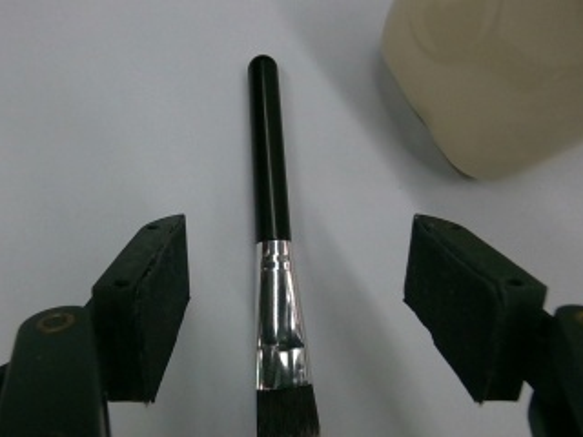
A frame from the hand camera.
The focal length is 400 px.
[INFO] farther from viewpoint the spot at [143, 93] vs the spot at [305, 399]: spot at [143, 93]
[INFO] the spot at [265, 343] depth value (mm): 125
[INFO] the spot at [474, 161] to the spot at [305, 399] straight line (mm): 99
